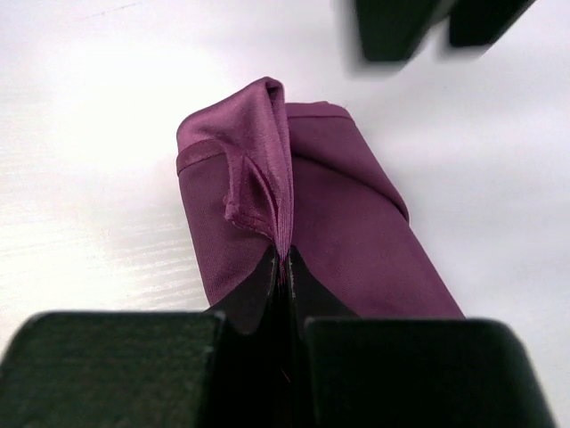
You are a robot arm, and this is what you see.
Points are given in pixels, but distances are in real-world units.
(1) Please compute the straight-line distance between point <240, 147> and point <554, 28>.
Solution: Roughly 12 in.
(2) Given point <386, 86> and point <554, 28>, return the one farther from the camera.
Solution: Point <554, 28>.
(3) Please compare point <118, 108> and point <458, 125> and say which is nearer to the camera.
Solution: Point <118, 108>.
